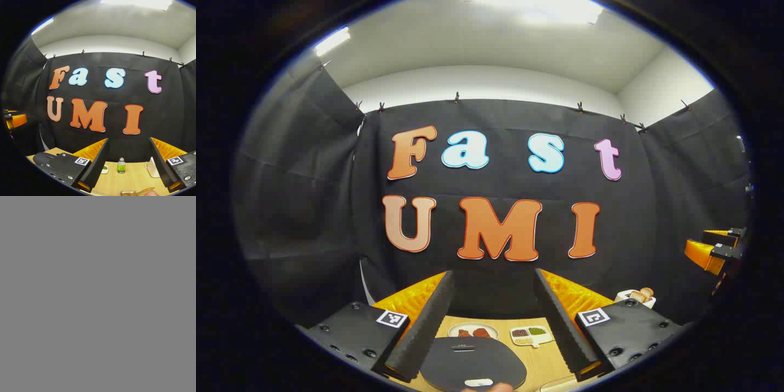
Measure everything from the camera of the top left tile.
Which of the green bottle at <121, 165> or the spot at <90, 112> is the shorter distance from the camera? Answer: green bottle at <121, 165>
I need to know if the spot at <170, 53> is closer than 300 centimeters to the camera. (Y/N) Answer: Y.
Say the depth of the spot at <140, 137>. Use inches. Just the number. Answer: 24.5
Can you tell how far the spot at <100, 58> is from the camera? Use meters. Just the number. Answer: 0.923
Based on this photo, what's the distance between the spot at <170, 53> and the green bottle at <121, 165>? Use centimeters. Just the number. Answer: 275.3
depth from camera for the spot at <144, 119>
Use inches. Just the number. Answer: 25.8
